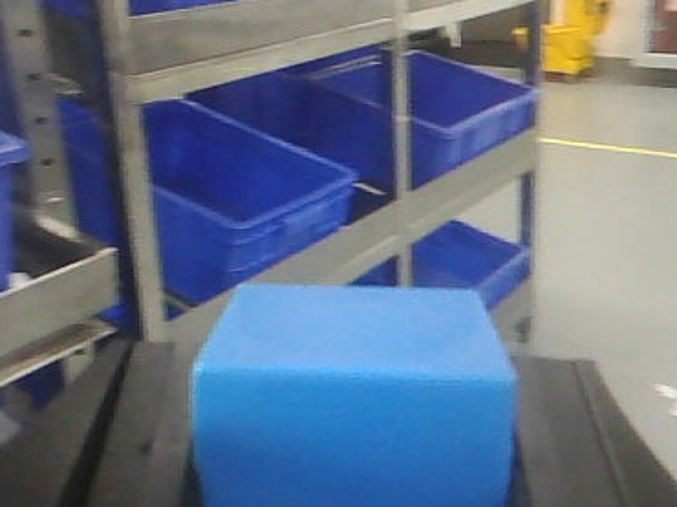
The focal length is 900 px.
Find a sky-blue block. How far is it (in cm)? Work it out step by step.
Pixel: (354, 407)
Endpoints: (198, 469), (509, 477)
Span in the image = √((509 - 198)² + (477 - 469)²) = 311 px
Real span ≈ 3.3 cm
Distance = focal length · real span / span in the image = 900 · 3.3 / 311 = 9.5 cm
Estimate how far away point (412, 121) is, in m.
1.76
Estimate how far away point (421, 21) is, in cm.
162.5
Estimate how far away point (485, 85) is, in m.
2.11
